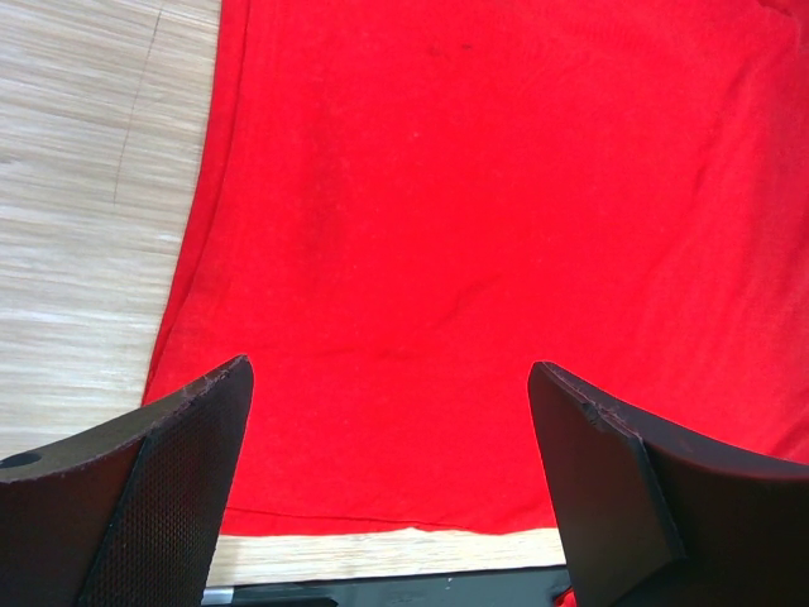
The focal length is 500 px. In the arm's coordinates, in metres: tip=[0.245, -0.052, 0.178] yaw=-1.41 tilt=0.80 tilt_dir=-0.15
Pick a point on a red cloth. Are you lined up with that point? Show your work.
Red cloth: pixel (456, 192)
Going straight down, the gripper lands at: (315, 304)
Gap right in the picture: about 0.092 m
Gap up in the picture: about 0.069 m
Picture right, in the arm's axes = (cos(yaw), sin(yaw)) = (cos(-1.41), sin(-1.41)) = (0.160, -0.987)
Picture up, in the arm's axes = (-sin(yaw), cos(yaw)) = (0.987, 0.160)
Move = gap right * picture right + gap up * picture up = 0.092 * (0.160, -0.987) + 0.069 * (0.987, 0.160) = (0.083, -0.080) m
Target = tip + move = (0.245, -0.052) + (0.083, -0.080) = (0.328, -0.132) m
Distance to move = sqrt(0.083^2 + (-0.080)^2) = 0.115 m
Lined up (within 0.02 m)? 0.115 >= 0.02, so no
